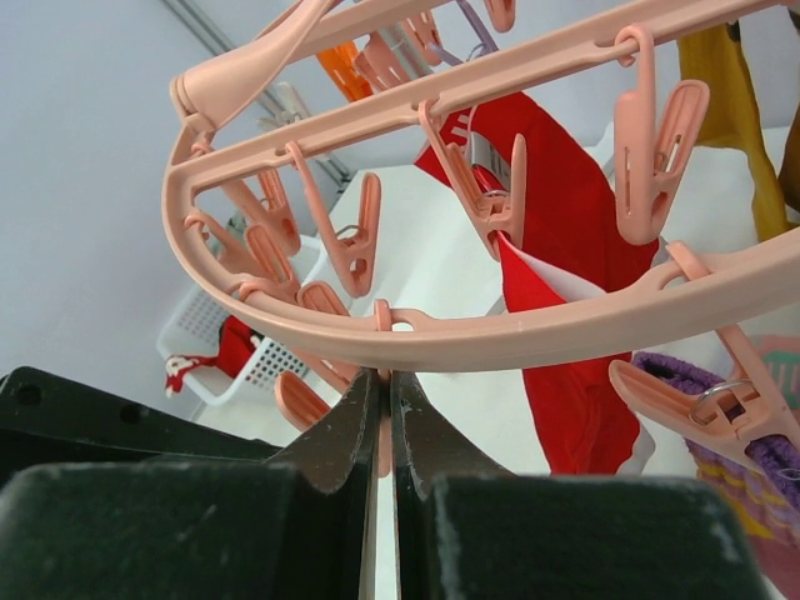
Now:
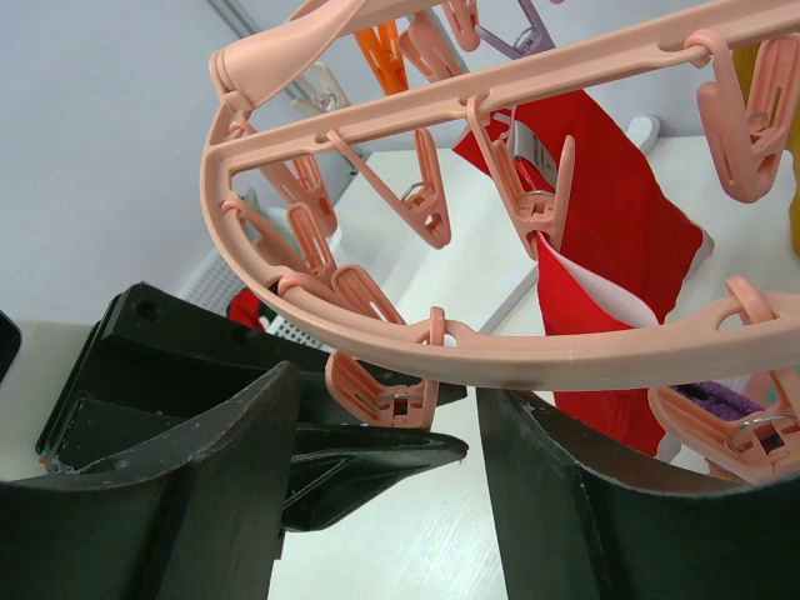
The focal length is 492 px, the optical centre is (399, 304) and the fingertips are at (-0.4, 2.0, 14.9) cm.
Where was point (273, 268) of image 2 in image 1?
[234, 275]
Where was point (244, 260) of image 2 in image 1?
[206, 271]
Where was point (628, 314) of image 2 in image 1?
[582, 296]
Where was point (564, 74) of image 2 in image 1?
[507, 75]
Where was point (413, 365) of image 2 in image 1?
[371, 354]
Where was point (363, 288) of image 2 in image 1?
[327, 303]
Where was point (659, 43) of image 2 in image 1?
[595, 40]
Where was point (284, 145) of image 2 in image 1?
[244, 161]
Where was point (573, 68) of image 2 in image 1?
[515, 69]
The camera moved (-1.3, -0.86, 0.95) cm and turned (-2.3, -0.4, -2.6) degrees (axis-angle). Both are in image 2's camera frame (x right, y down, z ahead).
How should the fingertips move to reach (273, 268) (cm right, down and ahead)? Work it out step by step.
Same point in image 1: (234, 275)
Lens distortion: small
Corrected for the turn = (234, 275) rotated by (2.3, 0.4, 2.6) degrees = (239, 248)
Parallax in x = 239 − 273 = -34 px
Pixels from centre = 239 − 399 = -160 px
Depth = (focal length × move right − pixels from centre × move ahead) / parallax = (492 × (-1.3) − (-160) × 0.95) / (-34) = (-639.6 − (-152)) / (-34) = -487.6 / (-34) = 14.3 cm
Right of the camera = (x − centre x) × depth / focal length = (273 − 399) × 14.3 / 492 = -3.7 cm
Down from the camera = (y − centre y) × depth / focal length = (268 − 304) × 14.3 / 492 = -1.0 cm
Offset = (right, down, depth) − fingertips = (-3.7, -1.0, 14.3) − (-0.4, 2.0, 14.9) = (-3.3, -3.0, -0.6) cm
Between the fingers? no
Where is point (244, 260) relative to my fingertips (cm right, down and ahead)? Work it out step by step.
Same point in image 1: (206, 271)
Lens distortion: small
Corrected for the turn = (206, 271) rotated by (2.3, 0.4, 2.6) degrees = (211, 243)
Parallax in x = 211 − 244 = -33 px
Pixels from centre = 211 − 399 = -188 px
Depth = (focal length × move right − pixels from centre × move ahead) / parallax = (492 × (-1.3) − (-188) × 0.95) / (-33) = (-639.6 − (-178.6)) / (-33) = -461 / (-33) = 14.0 cm
Right of the camera = (x − centre x) × depth / focal length = (244 − 399) × 14.0 / 492 = -4.4 cm
Down from the camera = (y − centre y) × depth / focal length = (260 − 304) × 14.0 / 492 = -1.3 cm
Offset = (right, down, depth) − fingertips = (-4.4, -1.3, 14.0) − (-0.4, 2.0, 14.9) = (-4.0, -3.3, -0.9) cm
Between the fingers? no
